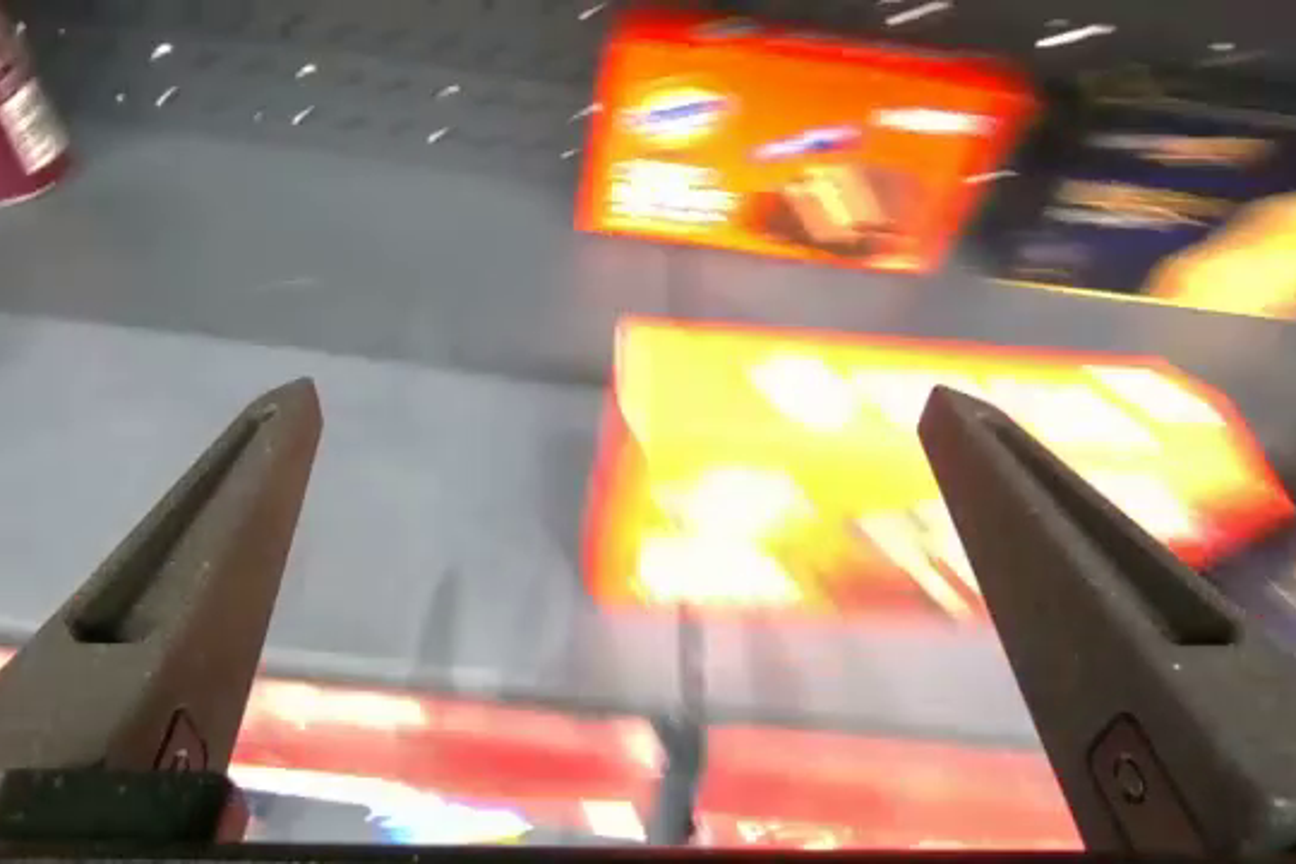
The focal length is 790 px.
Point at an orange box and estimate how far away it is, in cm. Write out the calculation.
Pixel: (800, 145)
Opposite edges: (595, 114), (995, 169)
Size in pixels = sqrt((995 - 595)^2 + (169 - 114)^2) = 404 px
True size: about 19.8 cm
Distance from the camera = focal length * true size / size in pixels = 790 * 19.8 / 404 = 38.7 cm
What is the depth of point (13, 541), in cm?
27.8
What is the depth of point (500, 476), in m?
0.318
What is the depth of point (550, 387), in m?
0.352
